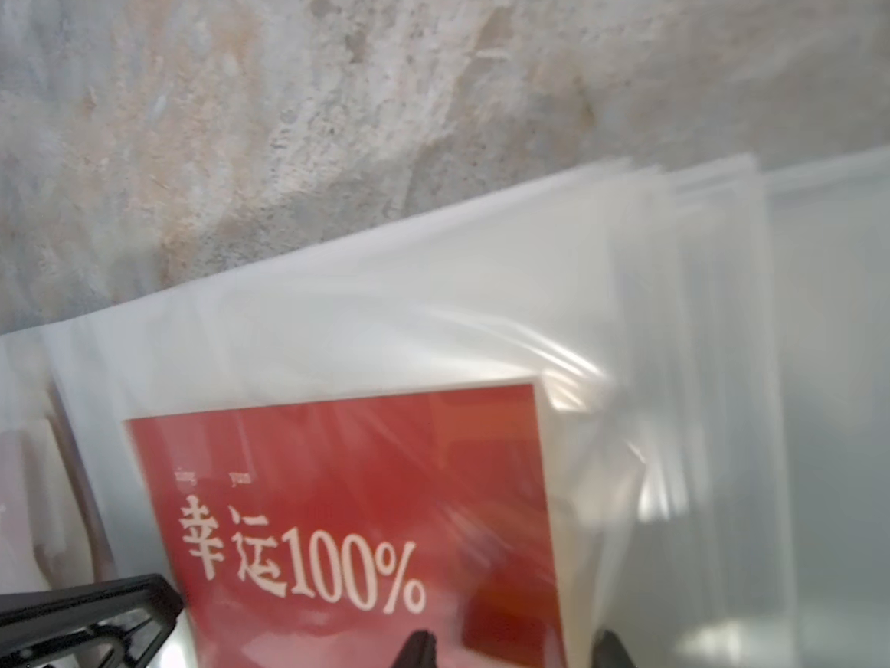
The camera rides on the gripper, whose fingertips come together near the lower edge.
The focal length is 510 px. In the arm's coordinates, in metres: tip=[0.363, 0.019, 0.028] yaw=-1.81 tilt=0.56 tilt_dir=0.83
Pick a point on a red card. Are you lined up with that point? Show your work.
Red card: at (351, 520)
Spot straight below the gripper: (547, 628)
Error right in the image ≈ -0.052 m
Error up in the image ≈ 0.009 m
Image right, in the arm's axes = (cos(yaw), sin(yaw)) = (cos(-1.81), sin(-1.81)) = (-0.237, -0.972)
Image up, in the arm's axes = (-sin(yaw), cos(yaw)) = (0.972, -0.237)
Move = error right · image right + error up · image up = -0.052 · (-0.237, -0.972) + 0.009 · (0.972, -0.237) = (0.021, 0.048) m
Goal = tip + move = (0.363, 0.019) + (0.021, 0.048) = (0.384, 0.067) m
Distance to move = √(0.021² + 0.048²) = 0.052 m
Lined up (within 0.02 m)? 0.052 ≥ 0.02, so no
